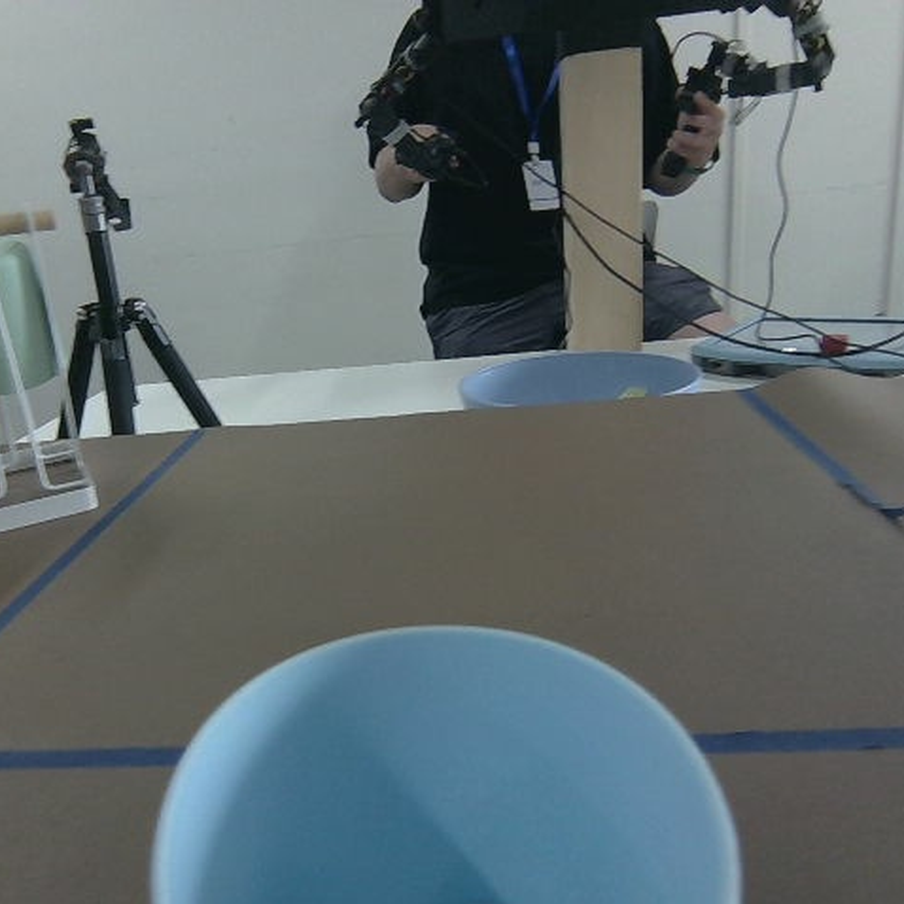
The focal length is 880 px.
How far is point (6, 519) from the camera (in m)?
0.51
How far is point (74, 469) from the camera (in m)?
0.58
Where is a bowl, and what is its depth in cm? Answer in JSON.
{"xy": [596, 373], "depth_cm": 81.2}
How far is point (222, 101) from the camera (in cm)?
234.9
